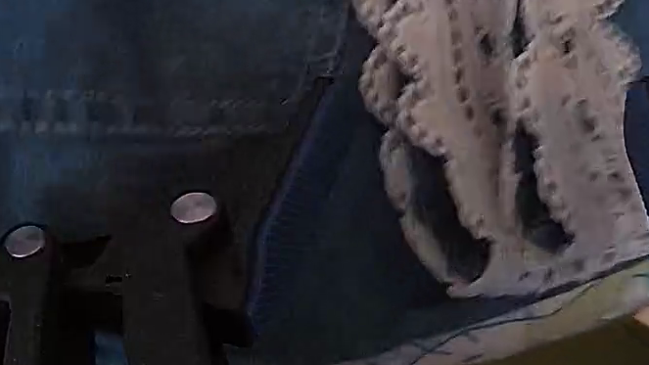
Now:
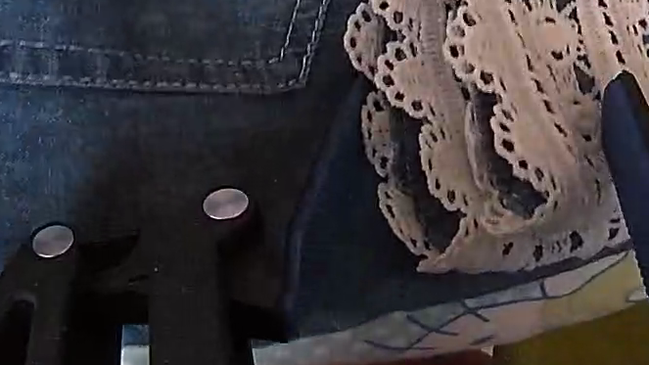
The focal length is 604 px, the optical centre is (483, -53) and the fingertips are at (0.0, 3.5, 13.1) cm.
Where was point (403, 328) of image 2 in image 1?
[407, 350]
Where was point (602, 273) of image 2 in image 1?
[579, 297]
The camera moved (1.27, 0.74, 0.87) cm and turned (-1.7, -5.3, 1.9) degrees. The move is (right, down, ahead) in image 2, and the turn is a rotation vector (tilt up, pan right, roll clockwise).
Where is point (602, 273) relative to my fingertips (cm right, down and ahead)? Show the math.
Same point in image 1: (579, 297)
Lens distortion: large, but it has little effect on this depth
With the camera's turn undone = (579, 297) rotated by (1.7, 5.3, -1.9) degrees = (647, 276)
Shift in x = 647 - 602 = 45 px
Pixels from centre = 647 - 483 = 164 px
Depth = (focal length · move right - pixels from centre · move ahead) / shift = (604 · 1.27 - 164 · 0.87) / 45 = (767.08 - 142.68) / 45 = 624.4 / 45 = 13.9 cm
Right of the camera ≈ 3.1 cm
Down from the camera ≈ 8.5 cm
Offset = (right, down, depth) - fingertips = (3.1, 8.5, 13.9) - (0.0, 3.5, 13.1) = (3.1, 5.0, 0.8) cm
Between the fingers? no
